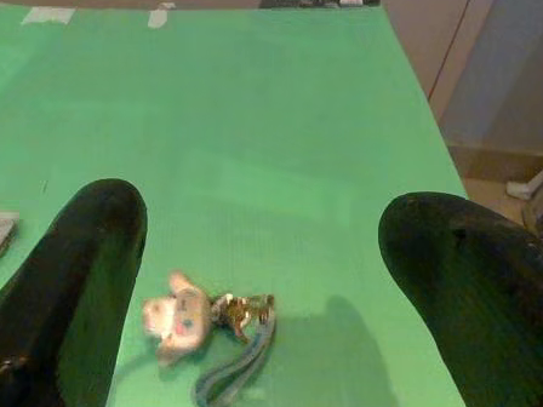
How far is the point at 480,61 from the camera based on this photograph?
2.965 feet

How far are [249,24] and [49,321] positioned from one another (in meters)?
0.480

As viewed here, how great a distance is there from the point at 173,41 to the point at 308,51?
131 mm

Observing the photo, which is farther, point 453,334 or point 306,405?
point 306,405

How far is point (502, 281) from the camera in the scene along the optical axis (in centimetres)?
7.1

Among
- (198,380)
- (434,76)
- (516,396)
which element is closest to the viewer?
(516,396)

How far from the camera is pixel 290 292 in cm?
28.8

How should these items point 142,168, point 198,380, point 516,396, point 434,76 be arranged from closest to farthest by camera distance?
1. point 516,396
2. point 198,380
3. point 142,168
4. point 434,76

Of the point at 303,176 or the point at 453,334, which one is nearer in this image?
the point at 453,334

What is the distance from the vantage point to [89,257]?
0.232 feet

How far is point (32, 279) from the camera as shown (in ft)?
0.212

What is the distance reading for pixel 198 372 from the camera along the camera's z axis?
0.827 ft

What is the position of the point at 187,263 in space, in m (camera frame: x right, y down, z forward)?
(-0.052, 0.036, 0.296)

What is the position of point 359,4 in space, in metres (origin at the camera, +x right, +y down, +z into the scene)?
(0.096, -0.220, 0.539)

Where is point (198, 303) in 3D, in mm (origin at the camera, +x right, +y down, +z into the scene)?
(-40, 53, 259)

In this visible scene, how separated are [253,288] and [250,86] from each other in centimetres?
20.4

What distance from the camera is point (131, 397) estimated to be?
9.44 inches

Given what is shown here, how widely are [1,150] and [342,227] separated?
0.253 m

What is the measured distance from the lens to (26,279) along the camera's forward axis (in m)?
0.065

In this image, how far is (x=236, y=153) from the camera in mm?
367

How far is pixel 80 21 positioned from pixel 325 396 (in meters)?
0.428
